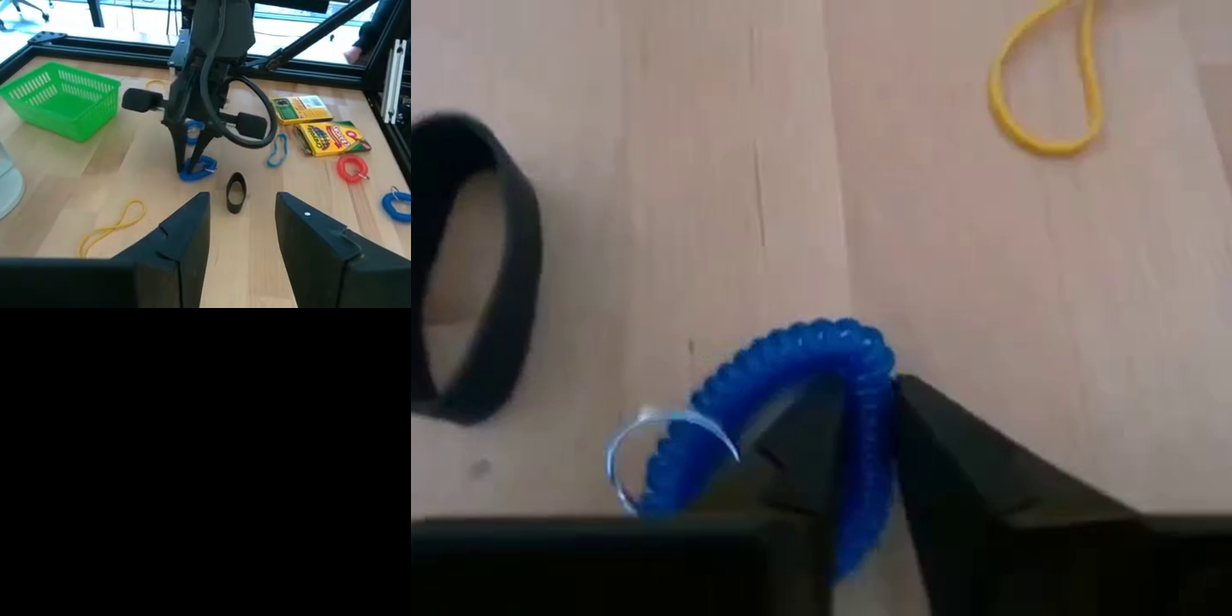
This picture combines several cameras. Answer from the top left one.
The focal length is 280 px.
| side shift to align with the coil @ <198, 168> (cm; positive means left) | 3.7 |
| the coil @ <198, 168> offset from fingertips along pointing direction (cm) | 27.0 |
